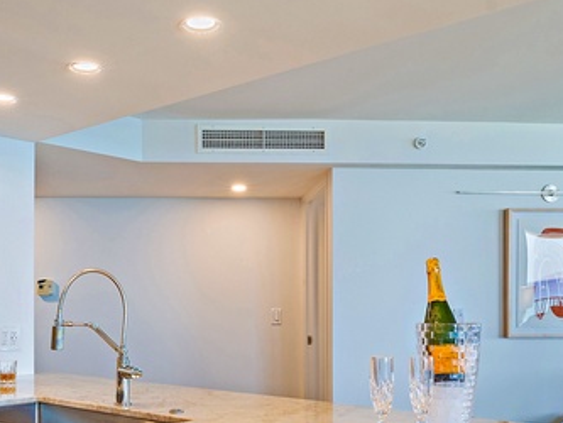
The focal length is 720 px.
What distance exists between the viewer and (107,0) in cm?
189

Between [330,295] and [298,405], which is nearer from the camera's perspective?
[298,405]

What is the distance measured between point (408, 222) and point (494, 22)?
1810 mm

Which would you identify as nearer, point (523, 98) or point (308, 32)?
point (308, 32)

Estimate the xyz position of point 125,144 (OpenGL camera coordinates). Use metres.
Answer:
(-0.92, 0.38, -4.27)

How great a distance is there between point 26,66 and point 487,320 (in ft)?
10.7

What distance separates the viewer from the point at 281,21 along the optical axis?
2.04m

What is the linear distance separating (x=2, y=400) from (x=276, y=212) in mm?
3437

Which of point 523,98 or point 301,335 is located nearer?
point 523,98

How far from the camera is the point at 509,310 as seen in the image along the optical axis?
15.0 ft

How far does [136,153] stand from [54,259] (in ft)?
5.04

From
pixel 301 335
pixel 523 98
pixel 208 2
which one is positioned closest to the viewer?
pixel 208 2

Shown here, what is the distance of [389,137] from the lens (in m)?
4.52

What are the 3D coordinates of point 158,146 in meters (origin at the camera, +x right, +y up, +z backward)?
(-0.74, 0.37, -4.36)

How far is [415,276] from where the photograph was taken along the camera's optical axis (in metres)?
4.56

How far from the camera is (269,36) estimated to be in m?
2.15

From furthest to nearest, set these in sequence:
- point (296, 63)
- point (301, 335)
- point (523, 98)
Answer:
point (301, 335) → point (523, 98) → point (296, 63)

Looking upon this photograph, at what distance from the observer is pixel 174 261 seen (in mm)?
5494

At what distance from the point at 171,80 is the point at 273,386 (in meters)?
3.48

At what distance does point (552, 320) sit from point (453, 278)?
66 cm

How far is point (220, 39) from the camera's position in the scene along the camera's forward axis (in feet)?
7.16

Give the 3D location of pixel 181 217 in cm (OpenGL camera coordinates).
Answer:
(-77, -6, -553)

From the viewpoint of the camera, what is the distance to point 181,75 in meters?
2.50
